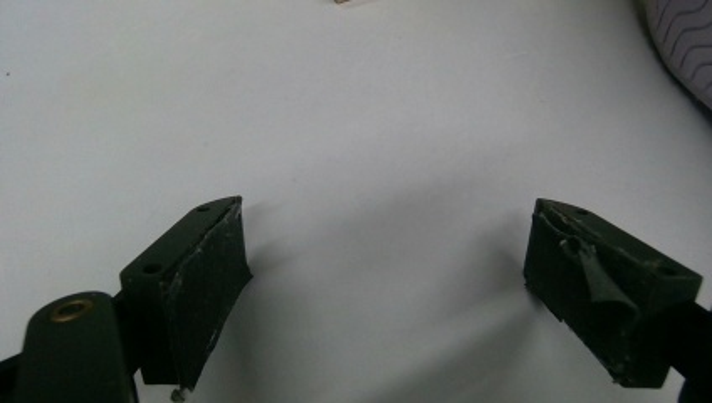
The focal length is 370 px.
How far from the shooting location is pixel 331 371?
0.091 metres

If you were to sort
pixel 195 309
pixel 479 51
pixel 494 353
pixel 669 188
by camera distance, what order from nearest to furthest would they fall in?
pixel 195 309, pixel 494 353, pixel 669 188, pixel 479 51

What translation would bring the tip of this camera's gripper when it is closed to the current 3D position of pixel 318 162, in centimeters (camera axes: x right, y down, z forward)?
(-2.2, -2.0, 0.6)

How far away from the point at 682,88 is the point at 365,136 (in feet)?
0.390

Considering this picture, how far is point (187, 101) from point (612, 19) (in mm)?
173

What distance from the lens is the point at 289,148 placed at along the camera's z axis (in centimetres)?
12.2

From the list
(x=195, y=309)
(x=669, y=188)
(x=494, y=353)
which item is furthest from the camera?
(x=669, y=188)

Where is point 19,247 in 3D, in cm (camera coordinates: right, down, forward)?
(-10.0, 1.4, 10.7)

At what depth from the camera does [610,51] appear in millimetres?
142

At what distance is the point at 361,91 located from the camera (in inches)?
5.25

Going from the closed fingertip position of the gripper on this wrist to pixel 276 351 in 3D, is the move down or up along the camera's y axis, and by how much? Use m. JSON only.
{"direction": "down", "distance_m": 0.031}

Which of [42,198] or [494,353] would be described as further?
[42,198]

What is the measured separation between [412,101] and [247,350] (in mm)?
96

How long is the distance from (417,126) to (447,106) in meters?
0.015

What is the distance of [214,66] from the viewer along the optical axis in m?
0.140

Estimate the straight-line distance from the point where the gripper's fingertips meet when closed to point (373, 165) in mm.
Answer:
20

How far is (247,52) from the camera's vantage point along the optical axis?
143mm

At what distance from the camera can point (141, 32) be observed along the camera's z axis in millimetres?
149

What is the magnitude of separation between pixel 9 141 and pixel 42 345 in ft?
0.379

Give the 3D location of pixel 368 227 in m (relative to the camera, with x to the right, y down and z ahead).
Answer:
(0.004, 0.008, 0.109)

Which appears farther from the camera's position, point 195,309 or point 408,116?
point 408,116

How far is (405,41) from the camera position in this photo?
5.72 inches

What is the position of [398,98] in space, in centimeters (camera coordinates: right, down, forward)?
(1.5, -3.7, 13.2)

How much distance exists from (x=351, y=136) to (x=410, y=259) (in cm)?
4.7

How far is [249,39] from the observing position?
0.147 meters

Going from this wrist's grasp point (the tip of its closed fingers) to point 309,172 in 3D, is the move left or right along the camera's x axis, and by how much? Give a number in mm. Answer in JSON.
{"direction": "left", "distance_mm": 25}
